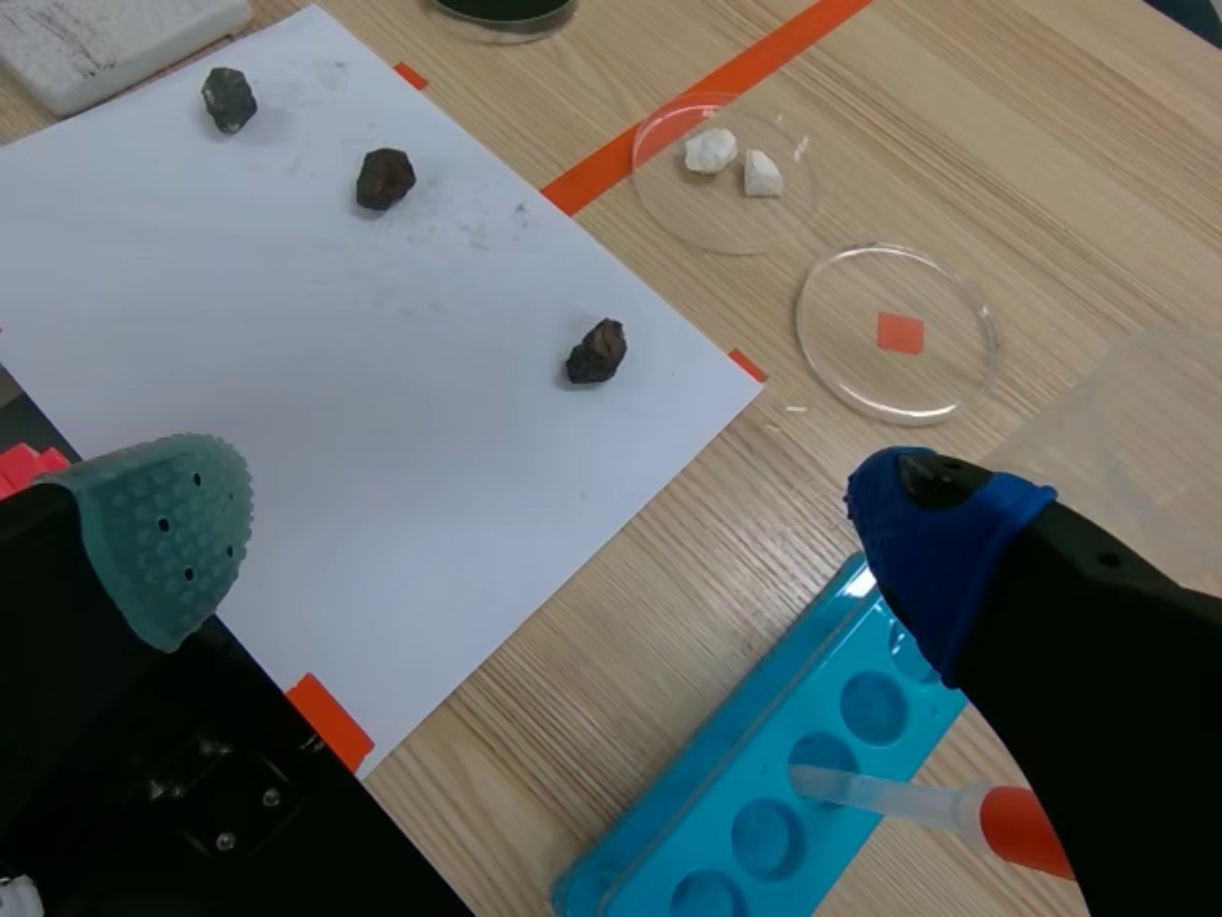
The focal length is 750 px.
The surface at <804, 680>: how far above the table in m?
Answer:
0.016 meters
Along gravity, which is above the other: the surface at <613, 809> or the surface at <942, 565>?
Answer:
the surface at <942, 565>
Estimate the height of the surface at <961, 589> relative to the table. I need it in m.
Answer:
0.187 meters
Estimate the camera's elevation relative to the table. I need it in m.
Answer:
0.271 meters
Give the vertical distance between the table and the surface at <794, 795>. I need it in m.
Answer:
0.017 meters
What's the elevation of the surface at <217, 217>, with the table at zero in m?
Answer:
0.000 meters
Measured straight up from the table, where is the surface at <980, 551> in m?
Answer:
0.192 meters
